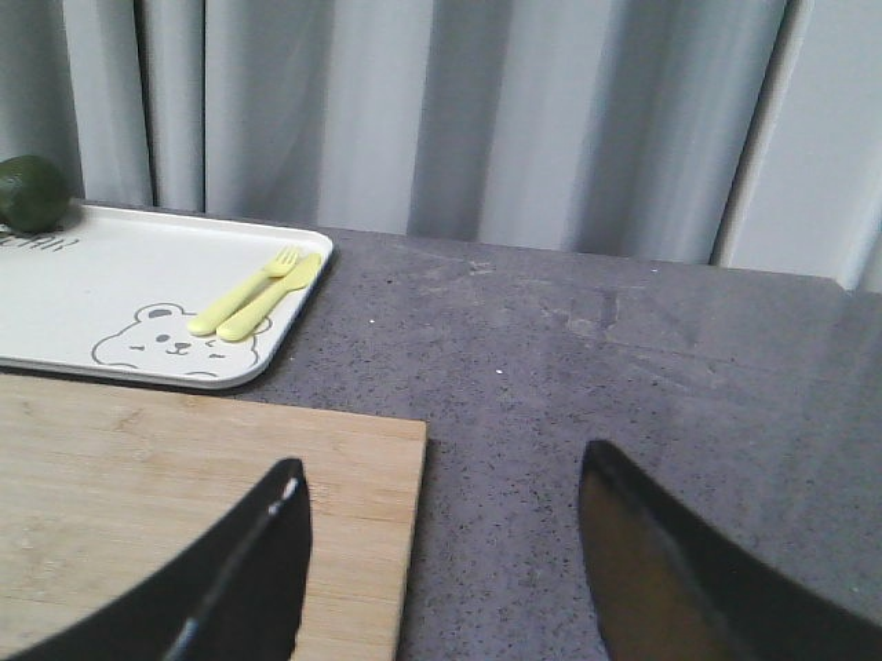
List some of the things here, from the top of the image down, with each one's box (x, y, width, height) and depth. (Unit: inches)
gray curtain: [0, 0, 786, 263], 26.8 in
dark green object: [0, 154, 70, 79], 24.1 in
white tray: [0, 204, 334, 184], 21.7 in
yellow fork: [187, 246, 111, 90], 20.3 in
wooden board: [0, 375, 426, 286], 13.8 in

